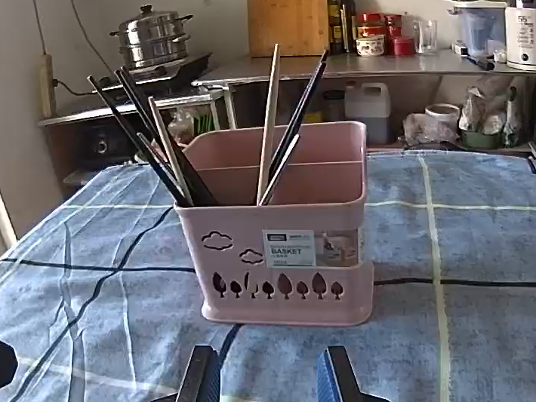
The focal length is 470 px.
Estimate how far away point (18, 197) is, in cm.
150.7
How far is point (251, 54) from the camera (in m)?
1.664
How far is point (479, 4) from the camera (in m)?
1.203
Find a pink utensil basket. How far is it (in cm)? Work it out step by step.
Location: (286, 258)
Edges: (185, 233), (363, 223)
Size in the image = sqrt((363 - 185)**2 + (233 - 223)**2) = 178 px
Physical size ~ 13.9 cm
Depth = focal length * physical size / size in the image = 470 * 13.9 / 178 = 36.7 cm
